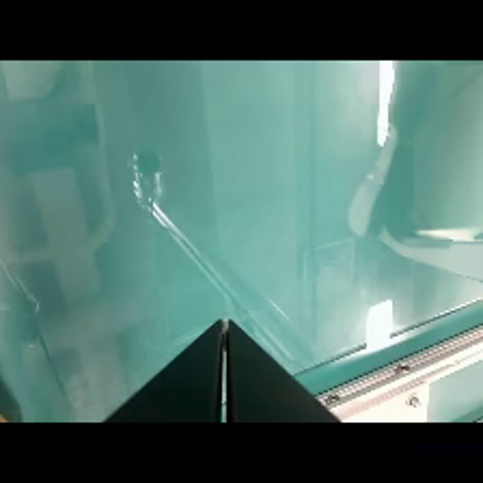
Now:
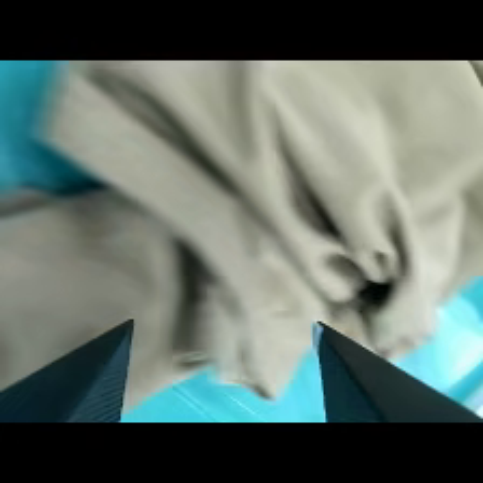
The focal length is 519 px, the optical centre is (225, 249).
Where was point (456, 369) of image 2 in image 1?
[462, 293]
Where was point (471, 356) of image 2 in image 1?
[480, 287]
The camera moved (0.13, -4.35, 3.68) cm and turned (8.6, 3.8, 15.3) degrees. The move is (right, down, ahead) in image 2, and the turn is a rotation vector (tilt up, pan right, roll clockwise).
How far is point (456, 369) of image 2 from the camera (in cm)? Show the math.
Match in image 1: (462, 293)
Lens distortion: small
Without the rotation = (462, 293) rotated by (-8.6, -3.8, -15.3) degrees = (438, 310)
Shift in y = 310 − 369 = -59 px
Pixels from centre = 310 − 249 = 61 px
Depth = (focal length × move down − pixels from centre × move ahead) / shift = (519 × (-4.35) − 61 × 3.68) / (-59) = (-2257.65 − 224.48) / (-59) = -2482.13 / (-59) = 42.1 cm
